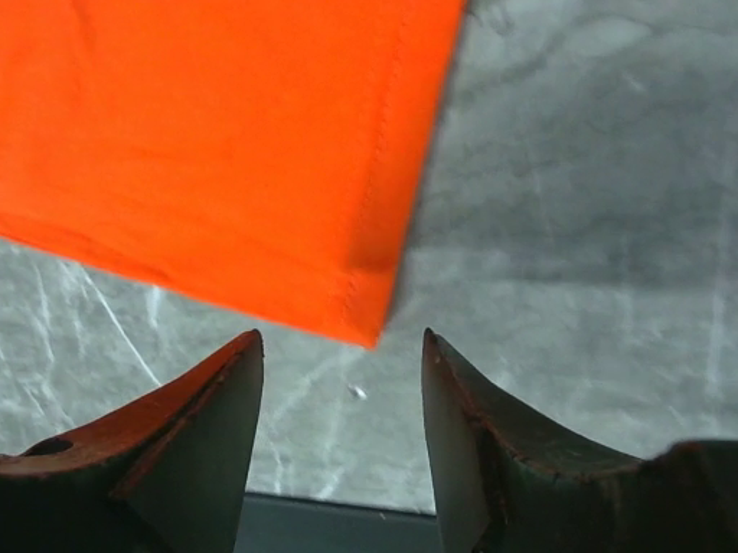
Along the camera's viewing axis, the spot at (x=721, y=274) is 14.9 centimeters out.
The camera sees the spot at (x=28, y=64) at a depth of 15.8 centimeters.
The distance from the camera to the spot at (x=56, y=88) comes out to 16.1 centimeters.
